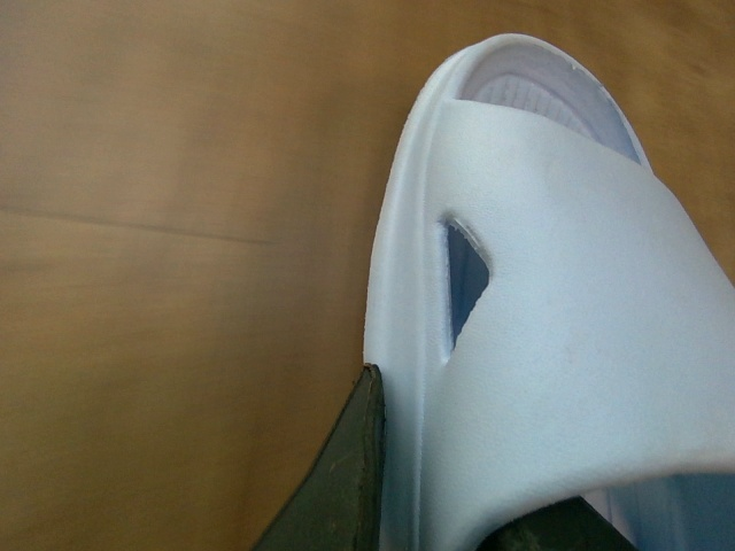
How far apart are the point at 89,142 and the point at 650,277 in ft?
0.575

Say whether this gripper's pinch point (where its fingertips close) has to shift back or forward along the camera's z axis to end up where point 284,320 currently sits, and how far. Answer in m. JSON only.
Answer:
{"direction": "forward", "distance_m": 0.050}

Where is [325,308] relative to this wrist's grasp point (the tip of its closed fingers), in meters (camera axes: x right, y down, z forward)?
(-0.023, -0.012, 0.055)

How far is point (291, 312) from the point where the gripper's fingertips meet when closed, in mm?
62

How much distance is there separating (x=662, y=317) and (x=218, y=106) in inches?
6.53

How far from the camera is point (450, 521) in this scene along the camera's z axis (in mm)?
67

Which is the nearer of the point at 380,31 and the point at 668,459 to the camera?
the point at 668,459

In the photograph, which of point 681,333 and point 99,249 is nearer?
point 681,333

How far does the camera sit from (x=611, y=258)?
81 mm

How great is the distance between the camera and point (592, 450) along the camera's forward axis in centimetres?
6.2

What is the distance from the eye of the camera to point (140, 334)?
13.9 centimetres

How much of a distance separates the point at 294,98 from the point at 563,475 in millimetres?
172

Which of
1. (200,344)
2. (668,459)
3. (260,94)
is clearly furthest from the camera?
(260,94)

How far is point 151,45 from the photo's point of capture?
18.2 centimetres

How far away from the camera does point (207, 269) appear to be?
5.94 inches

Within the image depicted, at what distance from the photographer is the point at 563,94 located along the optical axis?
153 millimetres

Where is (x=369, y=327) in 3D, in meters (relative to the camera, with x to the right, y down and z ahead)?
(0.001, 0.011, 0.104)

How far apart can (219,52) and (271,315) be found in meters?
0.117

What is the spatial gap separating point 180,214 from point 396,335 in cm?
10.0

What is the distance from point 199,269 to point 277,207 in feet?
0.117

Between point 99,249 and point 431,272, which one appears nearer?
point 431,272

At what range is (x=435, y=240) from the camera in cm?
9.4

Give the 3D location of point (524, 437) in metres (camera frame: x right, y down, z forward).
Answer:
(0.022, 0.022, 0.065)

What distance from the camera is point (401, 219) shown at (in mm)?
104

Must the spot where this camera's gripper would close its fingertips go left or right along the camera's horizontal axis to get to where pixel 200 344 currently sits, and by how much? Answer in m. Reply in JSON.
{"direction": "left", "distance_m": 0.061}

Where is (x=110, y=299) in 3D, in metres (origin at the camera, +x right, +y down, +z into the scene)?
(-0.079, 0.006, 0.141)

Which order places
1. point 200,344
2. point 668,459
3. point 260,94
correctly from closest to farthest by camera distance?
point 668,459
point 200,344
point 260,94
